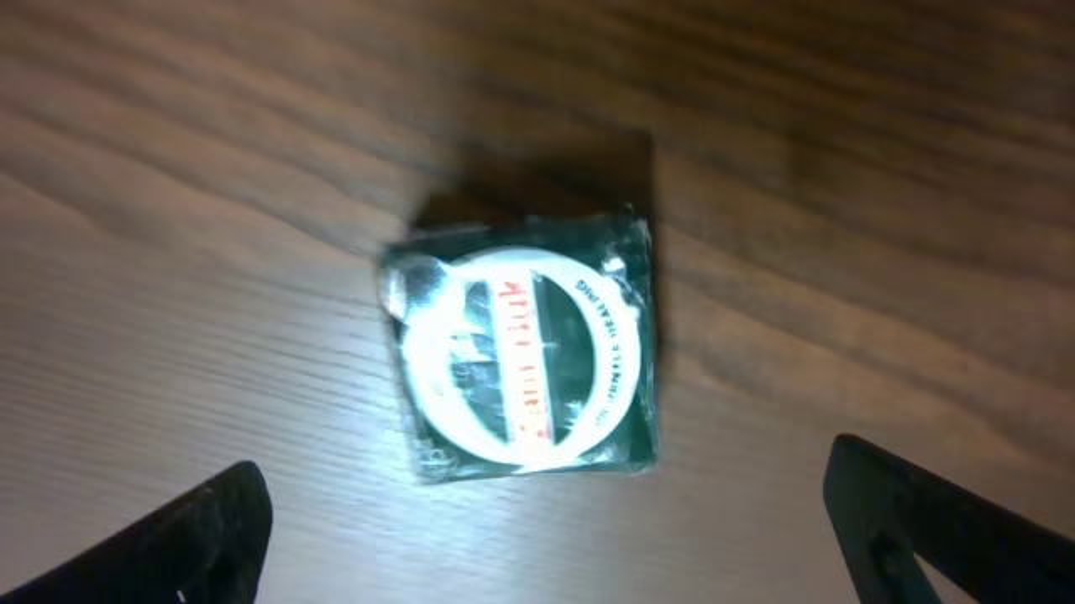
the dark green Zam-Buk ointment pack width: 6.0 cm.
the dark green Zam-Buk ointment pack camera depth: 12.5 cm.
